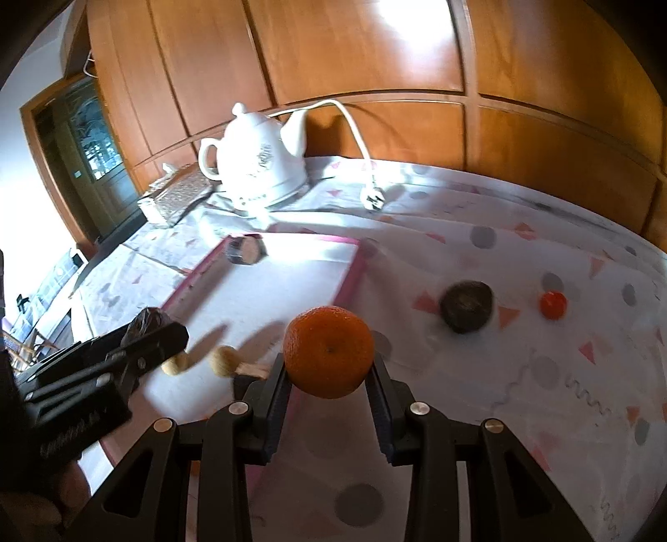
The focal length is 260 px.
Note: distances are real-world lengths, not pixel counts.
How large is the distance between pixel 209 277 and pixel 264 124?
255mm

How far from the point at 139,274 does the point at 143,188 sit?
1065 millimetres

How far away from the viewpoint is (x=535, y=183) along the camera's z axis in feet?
0.925

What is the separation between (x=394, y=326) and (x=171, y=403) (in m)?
0.211

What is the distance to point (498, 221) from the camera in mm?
277

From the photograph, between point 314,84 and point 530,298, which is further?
point 314,84

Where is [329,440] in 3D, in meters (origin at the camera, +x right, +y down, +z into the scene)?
(0.001, 0.100, 0.151)

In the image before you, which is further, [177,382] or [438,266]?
[438,266]

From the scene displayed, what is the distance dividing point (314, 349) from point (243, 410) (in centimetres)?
3.7

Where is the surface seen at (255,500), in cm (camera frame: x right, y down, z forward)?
(-4.8, 14.1, 12.5)

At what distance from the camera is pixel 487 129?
279mm

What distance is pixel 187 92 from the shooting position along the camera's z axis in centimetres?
47.8

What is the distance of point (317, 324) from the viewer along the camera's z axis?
4.13 inches

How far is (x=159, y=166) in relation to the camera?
2.688 ft

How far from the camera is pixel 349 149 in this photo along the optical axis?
43.1 cm

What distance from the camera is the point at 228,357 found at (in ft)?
0.624

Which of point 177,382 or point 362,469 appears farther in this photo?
point 177,382

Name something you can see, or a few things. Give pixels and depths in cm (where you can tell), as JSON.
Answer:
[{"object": "small red fruit", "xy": [553, 304]}, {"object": "patterned cloth", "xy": [542, 396]}, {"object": "dark round fruit", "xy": [467, 307], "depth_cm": 18.2}, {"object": "orange", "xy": [329, 352], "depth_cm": 10.0}]
